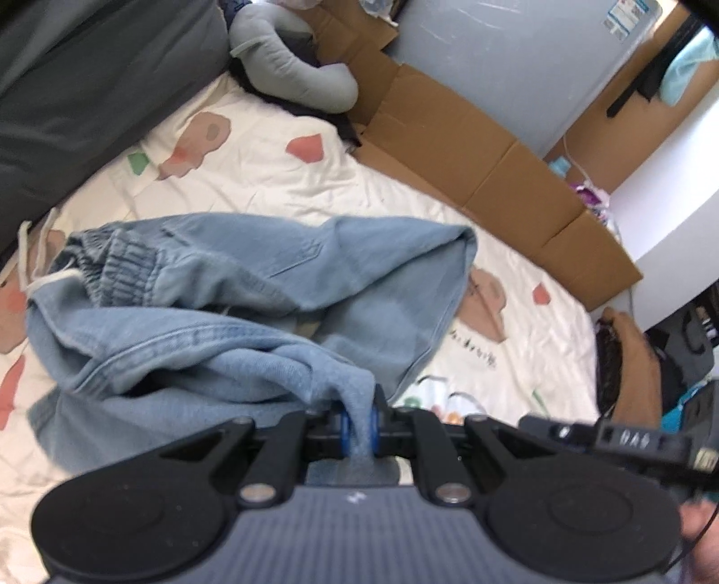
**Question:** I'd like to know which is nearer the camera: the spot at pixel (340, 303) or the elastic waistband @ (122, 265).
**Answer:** elastic waistband @ (122, 265)

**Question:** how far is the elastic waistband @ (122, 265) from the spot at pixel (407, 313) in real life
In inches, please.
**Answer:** 12.6

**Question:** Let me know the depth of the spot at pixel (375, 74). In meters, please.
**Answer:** 0.583

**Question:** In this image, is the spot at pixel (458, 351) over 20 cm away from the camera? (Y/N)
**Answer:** Y

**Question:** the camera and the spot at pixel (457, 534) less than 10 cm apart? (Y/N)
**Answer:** Y

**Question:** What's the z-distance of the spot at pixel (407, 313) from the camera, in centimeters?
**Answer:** 41.0

